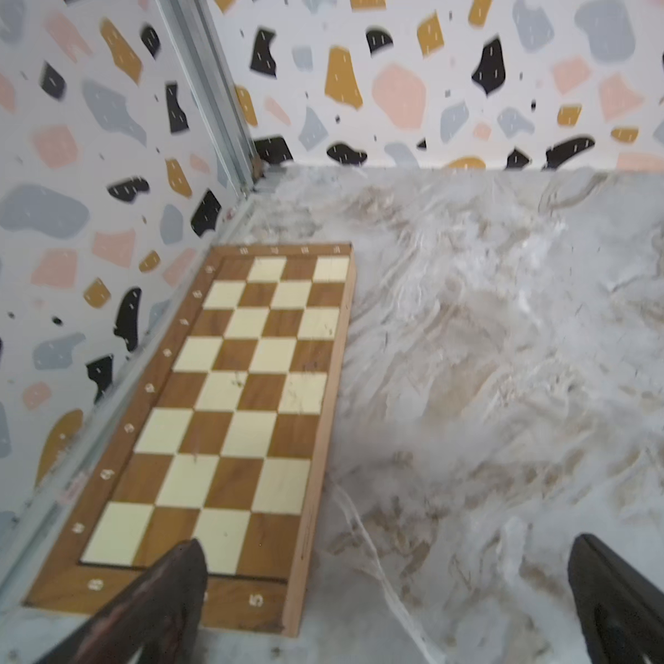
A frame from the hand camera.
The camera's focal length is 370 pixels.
The wooden chessboard near x=232, y=413 sits 15.0 cm from the gripper's fingertips.
